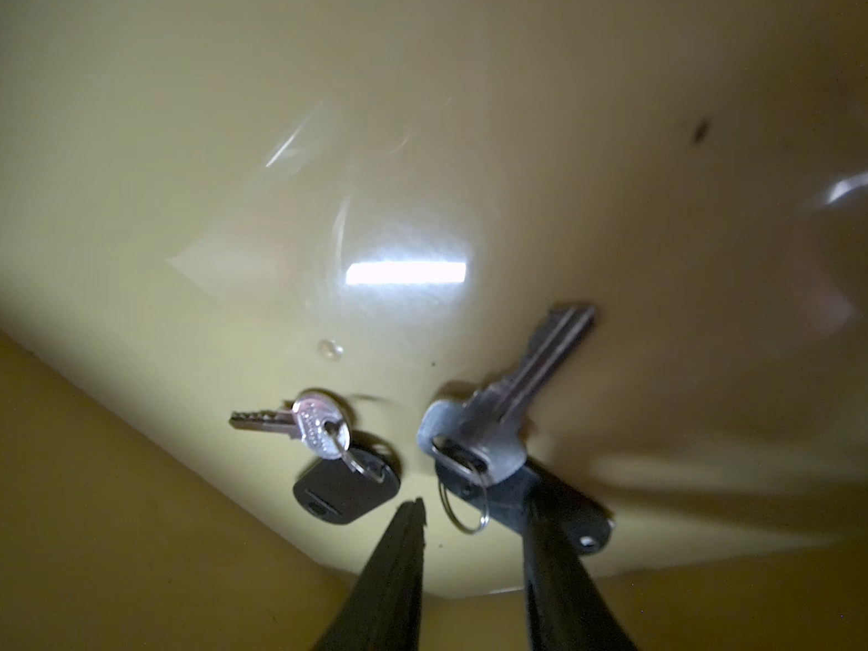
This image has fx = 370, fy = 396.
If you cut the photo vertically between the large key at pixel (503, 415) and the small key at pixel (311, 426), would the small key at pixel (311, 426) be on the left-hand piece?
yes
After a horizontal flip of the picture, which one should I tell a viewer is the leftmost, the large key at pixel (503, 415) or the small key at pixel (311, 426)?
the large key
